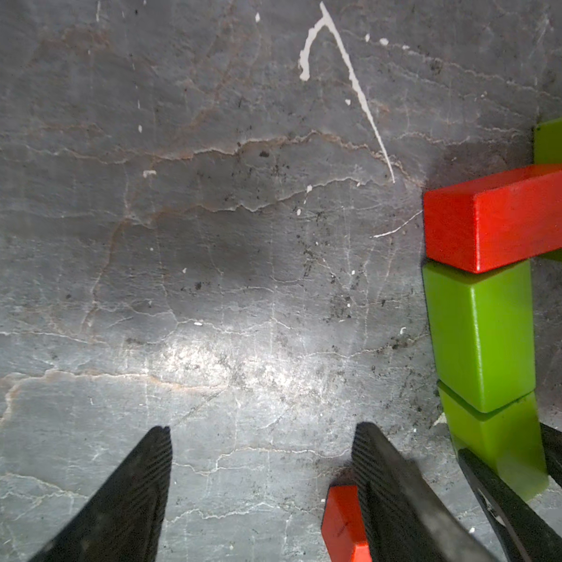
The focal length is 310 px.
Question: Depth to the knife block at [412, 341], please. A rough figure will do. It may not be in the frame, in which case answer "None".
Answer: None

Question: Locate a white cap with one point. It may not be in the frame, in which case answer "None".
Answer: None

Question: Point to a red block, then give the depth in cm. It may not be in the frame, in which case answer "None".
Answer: [341, 521], 15 cm

